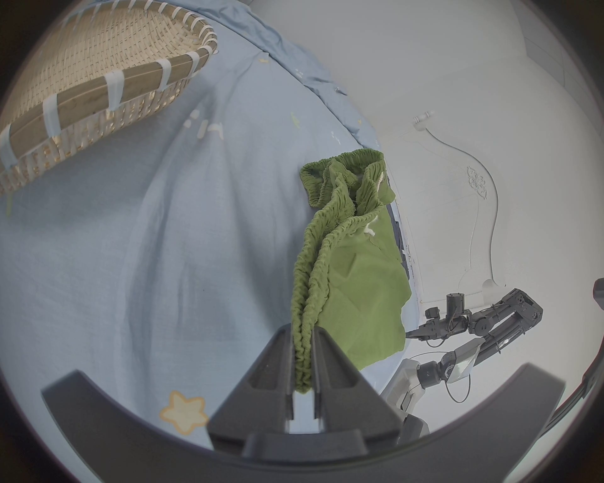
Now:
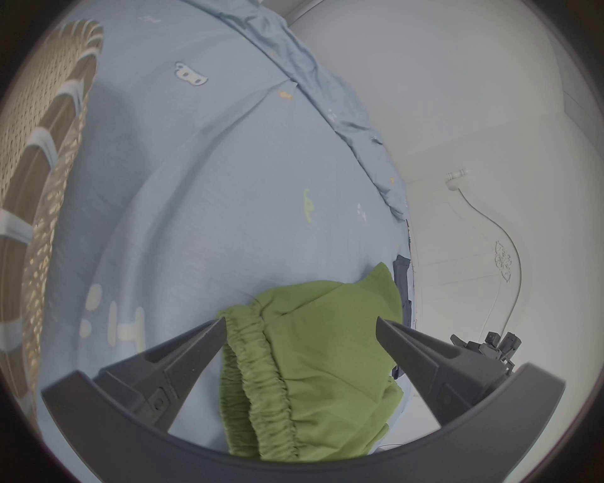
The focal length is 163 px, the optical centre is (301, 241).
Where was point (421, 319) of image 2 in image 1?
[412, 245]
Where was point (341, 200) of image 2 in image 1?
[317, 125]
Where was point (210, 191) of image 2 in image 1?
[243, 98]
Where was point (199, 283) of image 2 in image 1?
[248, 130]
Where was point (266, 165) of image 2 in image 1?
[266, 95]
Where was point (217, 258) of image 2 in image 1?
[254, 124]
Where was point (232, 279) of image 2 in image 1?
[263, 135]
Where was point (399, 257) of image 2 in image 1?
hidden
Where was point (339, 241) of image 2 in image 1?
[321, 145]
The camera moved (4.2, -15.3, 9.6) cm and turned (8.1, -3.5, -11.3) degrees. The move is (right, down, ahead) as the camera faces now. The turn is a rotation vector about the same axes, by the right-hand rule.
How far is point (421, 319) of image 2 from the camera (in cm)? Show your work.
Match in image 1: (412, 245)
Lens distortion: too large to triangulate
Depth by eye ≈ 72.3 cm
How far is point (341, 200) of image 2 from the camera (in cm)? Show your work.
Match in image 1: (317, 125)
Lens distortion: too large to triangulate
Depth by eye ≈ 30.5 cm
